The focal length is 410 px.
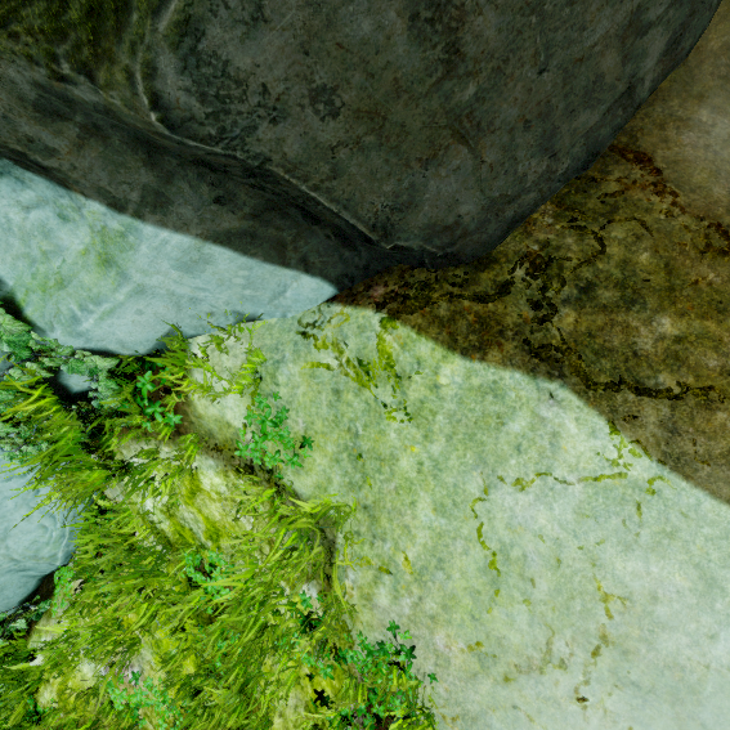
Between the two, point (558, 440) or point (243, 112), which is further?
point (558, 440)

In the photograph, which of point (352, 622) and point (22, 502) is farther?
point (22, 502)

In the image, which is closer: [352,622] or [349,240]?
[349,240]

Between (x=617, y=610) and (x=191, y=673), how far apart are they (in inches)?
139

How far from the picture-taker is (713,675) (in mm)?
2294

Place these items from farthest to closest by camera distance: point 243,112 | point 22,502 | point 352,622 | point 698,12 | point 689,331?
point 22,502
point 352,622
point 689,331
point 698,12
point 243,112

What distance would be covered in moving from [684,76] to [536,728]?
4477mm

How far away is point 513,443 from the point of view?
2656mm

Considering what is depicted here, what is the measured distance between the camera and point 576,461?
8.39ft

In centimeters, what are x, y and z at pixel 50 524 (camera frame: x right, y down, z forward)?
(-340, 173, 459)

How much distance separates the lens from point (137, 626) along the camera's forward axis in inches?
148

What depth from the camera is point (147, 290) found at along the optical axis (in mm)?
2751

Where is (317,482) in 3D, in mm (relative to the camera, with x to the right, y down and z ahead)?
(-352, 876, 3120)

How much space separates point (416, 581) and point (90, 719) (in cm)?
394

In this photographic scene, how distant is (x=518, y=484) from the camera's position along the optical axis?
2629mm

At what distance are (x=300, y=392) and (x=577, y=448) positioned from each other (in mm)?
1880

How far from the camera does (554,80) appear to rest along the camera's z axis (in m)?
1.97

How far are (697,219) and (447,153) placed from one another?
1792 mm

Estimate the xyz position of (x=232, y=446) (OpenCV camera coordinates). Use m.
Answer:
(-1.03, 0.63, 3.27)

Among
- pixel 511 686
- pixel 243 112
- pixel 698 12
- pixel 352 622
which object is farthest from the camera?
pixel 352 622

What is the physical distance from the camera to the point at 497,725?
2.72 meters

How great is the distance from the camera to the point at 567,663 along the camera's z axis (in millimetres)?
2562

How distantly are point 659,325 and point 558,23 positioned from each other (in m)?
1.78
